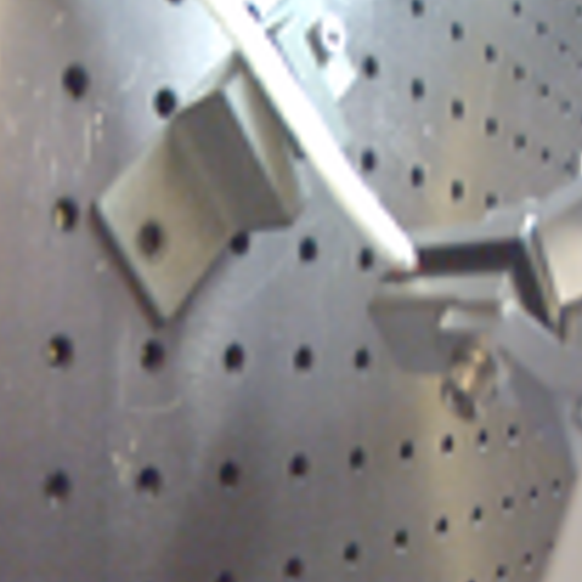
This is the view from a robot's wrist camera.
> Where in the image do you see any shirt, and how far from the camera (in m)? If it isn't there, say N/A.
N/A
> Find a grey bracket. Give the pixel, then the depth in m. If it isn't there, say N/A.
(x=189, y=183), 0.149 m
